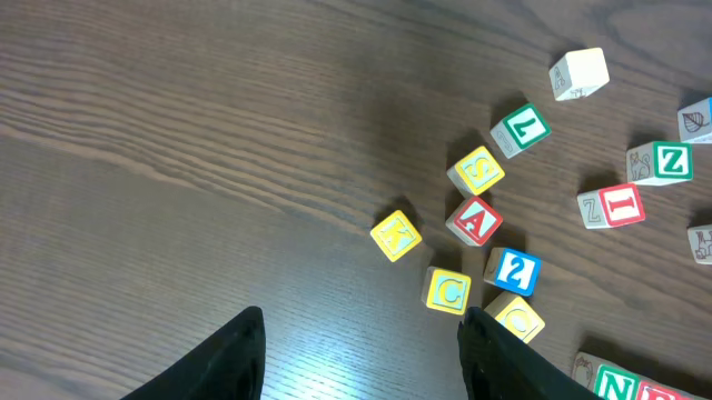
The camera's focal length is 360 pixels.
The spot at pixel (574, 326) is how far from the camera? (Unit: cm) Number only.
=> 29.8
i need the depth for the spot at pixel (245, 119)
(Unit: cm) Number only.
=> 32.7
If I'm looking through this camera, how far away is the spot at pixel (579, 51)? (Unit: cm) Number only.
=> 29.2
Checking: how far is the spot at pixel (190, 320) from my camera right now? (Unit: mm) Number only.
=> 308
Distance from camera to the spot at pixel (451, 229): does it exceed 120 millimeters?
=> yes
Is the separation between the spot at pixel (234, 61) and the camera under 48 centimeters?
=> yes
